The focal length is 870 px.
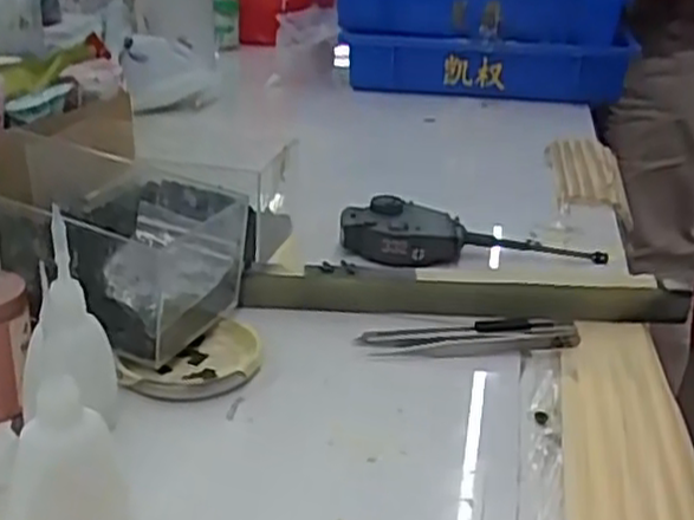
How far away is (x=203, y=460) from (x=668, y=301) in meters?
0.30

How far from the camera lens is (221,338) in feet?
1.67

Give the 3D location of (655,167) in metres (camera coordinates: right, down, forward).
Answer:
(0.518, -0.156, 1.480)

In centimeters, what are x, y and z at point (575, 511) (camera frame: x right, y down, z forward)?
(9.8, 10.8, 37.6)

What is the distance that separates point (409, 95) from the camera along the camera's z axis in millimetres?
1132

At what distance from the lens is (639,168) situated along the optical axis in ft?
4.79

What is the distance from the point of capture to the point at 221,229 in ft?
1.68

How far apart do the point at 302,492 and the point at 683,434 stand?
201 millimetres

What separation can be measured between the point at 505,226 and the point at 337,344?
2.733 ft

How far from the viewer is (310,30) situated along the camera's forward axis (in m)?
1.18

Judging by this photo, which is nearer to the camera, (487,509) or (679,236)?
(487,509)

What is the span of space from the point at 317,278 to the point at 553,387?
6.18 inches

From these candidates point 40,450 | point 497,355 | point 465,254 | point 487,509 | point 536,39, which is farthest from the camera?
point 536,39

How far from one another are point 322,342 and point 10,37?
44.2cm

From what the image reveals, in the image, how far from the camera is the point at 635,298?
0.54m

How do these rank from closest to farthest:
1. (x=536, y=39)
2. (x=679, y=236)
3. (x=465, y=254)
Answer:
1. (x=465, y=254)
2. (x=536, y=39)
3. (x=679, y=236)

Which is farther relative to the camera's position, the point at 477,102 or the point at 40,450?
the point at 477,102

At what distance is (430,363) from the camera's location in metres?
0.50

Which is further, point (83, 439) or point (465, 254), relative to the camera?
point (465, 254)

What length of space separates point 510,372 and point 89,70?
41.8 centimetres

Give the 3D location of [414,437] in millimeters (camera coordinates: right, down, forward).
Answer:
(33, 88, 431)

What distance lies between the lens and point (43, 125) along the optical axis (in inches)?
24.89

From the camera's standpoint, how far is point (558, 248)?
2.115 ft
